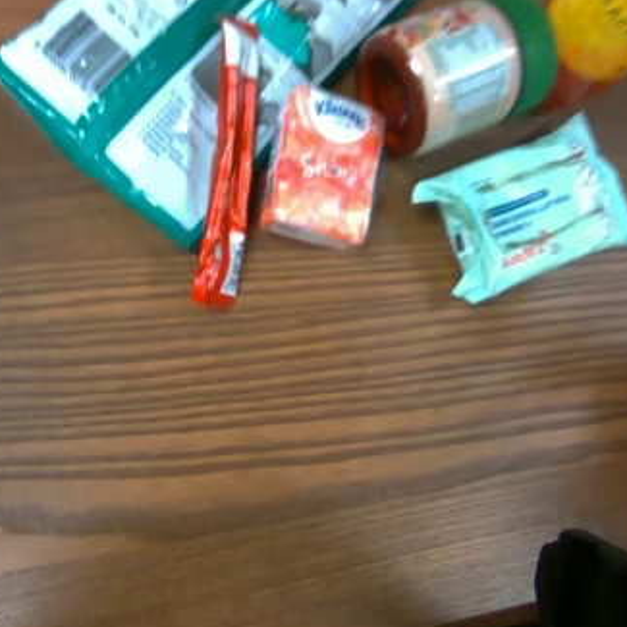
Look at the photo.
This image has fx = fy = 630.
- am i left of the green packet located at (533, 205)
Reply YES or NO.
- YES
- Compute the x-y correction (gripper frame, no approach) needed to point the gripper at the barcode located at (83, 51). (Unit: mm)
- 85 mm left, 65 mm up
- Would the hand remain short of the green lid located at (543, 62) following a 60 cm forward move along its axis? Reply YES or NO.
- NO
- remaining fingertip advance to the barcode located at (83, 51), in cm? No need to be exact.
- around 28 cm
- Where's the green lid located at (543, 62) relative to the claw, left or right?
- right
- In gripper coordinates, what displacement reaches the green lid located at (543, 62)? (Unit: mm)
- 148 mm right, 60 mm up, 274 mm forward
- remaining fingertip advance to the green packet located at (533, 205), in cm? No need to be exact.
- around 27 cm
